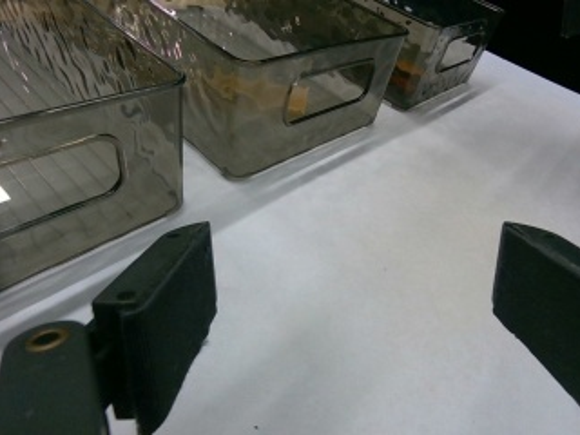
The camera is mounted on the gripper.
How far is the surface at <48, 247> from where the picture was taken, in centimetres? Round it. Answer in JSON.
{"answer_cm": 17}
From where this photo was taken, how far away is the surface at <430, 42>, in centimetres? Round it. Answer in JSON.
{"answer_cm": 31}
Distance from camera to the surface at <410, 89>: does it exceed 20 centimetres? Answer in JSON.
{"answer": true}
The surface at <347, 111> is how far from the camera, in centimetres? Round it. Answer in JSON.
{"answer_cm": 28}
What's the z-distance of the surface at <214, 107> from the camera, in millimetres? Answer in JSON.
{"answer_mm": 223}
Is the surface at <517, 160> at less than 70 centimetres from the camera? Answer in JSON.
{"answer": true}
